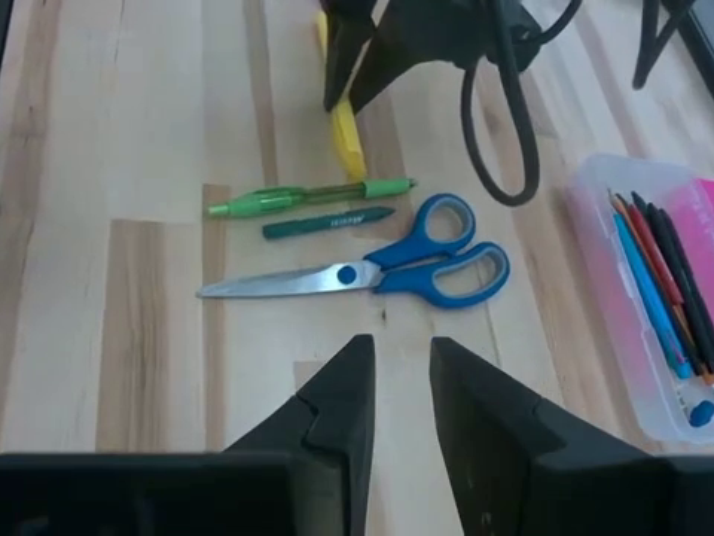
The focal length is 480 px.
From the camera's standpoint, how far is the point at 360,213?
0.969ft

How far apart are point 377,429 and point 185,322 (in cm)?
11.0

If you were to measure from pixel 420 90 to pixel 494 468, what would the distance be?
34.9 cm

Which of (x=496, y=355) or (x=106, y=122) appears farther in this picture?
(x=496, y=355)

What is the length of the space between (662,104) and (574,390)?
0.397 metres

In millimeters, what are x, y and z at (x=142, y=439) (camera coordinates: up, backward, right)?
(-73, -206, -92)

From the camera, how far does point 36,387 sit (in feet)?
0.649

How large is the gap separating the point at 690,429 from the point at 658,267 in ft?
0.408

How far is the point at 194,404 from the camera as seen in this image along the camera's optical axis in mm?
220

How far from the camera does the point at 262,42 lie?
32.7 cm

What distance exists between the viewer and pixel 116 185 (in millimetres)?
246

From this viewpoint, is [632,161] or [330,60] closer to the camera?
[330,60]

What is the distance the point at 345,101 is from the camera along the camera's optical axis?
323 millimetres

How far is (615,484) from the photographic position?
43 millimetres

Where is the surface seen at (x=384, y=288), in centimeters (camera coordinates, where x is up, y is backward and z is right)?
(-1.2, -28.1, 1.6)

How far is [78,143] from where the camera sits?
0.247 metres

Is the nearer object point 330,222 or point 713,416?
point 330,222

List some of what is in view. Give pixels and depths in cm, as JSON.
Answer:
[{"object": "dark green marker", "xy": [329, 224], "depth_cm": 28.3}, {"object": "green pen", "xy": [314, 195], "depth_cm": 29.0}]
